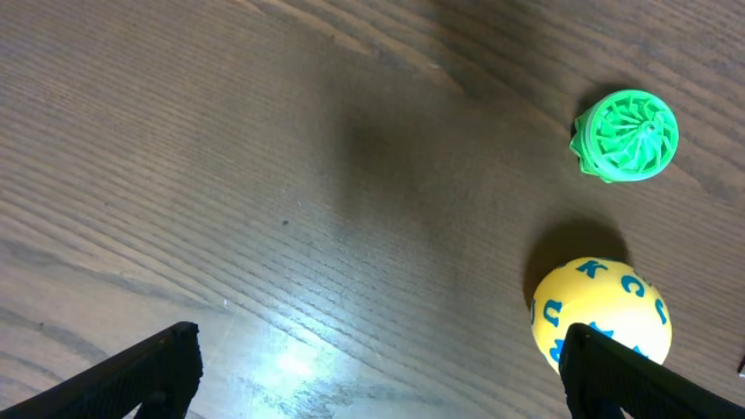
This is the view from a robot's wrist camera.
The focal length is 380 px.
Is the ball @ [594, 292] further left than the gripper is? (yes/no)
No
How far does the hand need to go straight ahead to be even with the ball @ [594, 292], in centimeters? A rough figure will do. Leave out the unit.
7
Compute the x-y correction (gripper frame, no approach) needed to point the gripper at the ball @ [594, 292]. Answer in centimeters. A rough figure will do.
right: 10, down: 4
